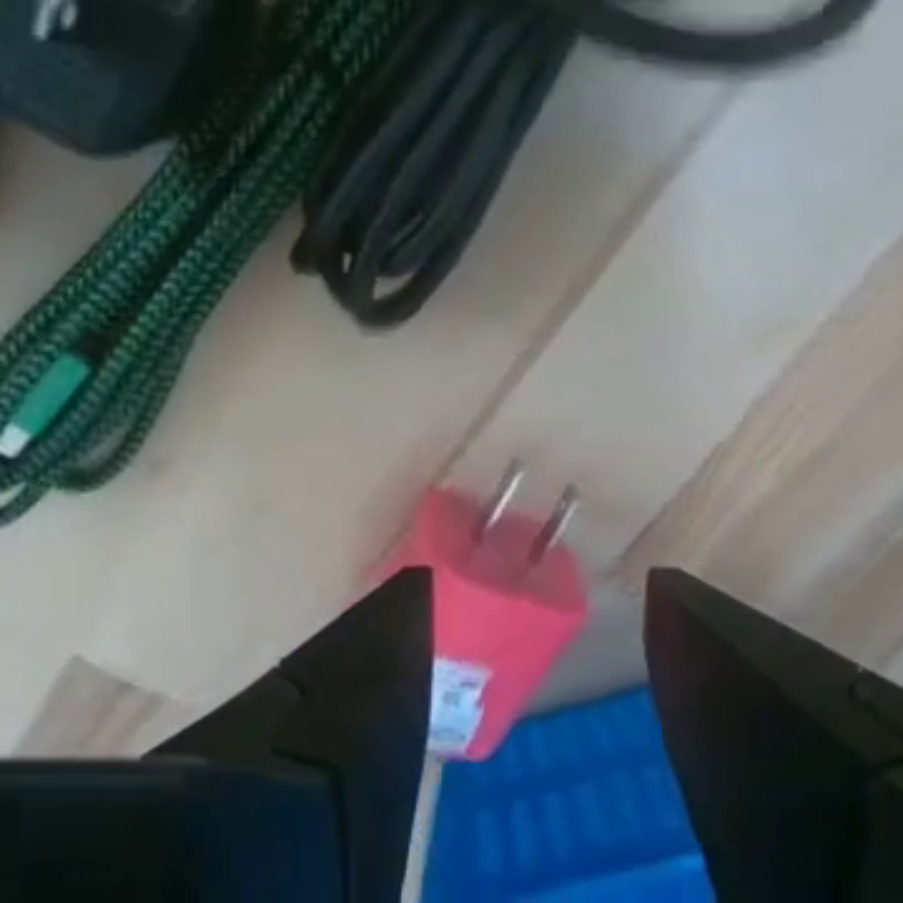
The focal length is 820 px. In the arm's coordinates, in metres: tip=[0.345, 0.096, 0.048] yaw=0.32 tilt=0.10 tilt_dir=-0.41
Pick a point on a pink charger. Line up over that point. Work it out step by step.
Pink charger: pixel (507, 585)
Going straight down, the gripper lands at: (495, 427)
Offset right in the picture: about -0.001 m
Offset up in the picture: about -0.021 m
Picture right, in the arm's axes = (cos(yaw), sin(yaw)) = (cos(0.32), sin(0.32)) = (0.949, 0.315)
Picture up, in the arm's axes = (-sin(yaw), cos(yaw)) = (-0.315, 0.949)
Move = offset right * picture right + offset up * picture up = -0.001 * (0.949, 0.315) + (-0.021) * (-0.315, 0.949) = (0.006, -0.020) m
Goal = tip + move = (0.345, 0.096) + (0.006, -0.020) = (0.351, 0.076) m
Length of the move = sqrt(0.006^2 + (-0.020)^2) = 0.021 m
Lined up before moving (within 0.02 m)? 0.021 >= 0.02, so no
